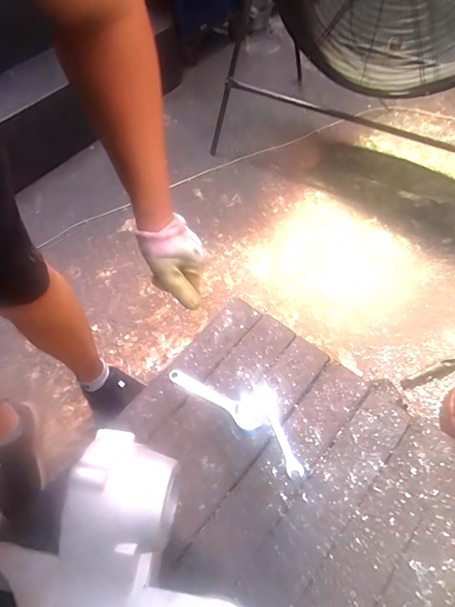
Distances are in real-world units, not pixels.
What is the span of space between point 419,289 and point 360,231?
273 millimetres

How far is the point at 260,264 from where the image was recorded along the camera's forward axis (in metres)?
1.179

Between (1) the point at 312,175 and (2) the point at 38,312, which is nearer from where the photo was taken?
(2) the point at 38,312

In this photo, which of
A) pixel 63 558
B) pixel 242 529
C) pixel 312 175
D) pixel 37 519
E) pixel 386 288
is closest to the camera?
pixel 63 558

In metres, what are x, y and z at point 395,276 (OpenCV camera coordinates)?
(0.519, -0.083, 1.170)

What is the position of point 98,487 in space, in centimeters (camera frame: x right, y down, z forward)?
(-14.8, 21.2, 43.6)

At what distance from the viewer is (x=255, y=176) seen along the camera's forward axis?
136.5cm

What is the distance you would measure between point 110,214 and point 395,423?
3.574ft

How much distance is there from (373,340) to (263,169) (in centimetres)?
72.6

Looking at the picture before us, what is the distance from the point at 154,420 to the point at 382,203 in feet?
3.427

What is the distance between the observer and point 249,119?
1432 millimetres

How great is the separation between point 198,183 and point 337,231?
517mm

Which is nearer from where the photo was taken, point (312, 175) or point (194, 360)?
point (194, 360)

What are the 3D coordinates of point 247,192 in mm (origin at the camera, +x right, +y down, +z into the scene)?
(70, -382, 1308)

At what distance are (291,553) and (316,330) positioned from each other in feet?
1.971

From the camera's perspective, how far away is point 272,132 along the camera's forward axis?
1510 millimetres

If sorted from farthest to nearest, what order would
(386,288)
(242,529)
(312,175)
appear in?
(312,175) → (386,288) → (242,529)

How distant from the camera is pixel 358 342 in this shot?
1.047 meters

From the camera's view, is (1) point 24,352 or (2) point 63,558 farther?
(1) point 24,352

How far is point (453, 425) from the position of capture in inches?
33.80

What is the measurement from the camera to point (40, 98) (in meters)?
1.387

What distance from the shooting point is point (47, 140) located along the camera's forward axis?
1.484 metres

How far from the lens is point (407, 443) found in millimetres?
654
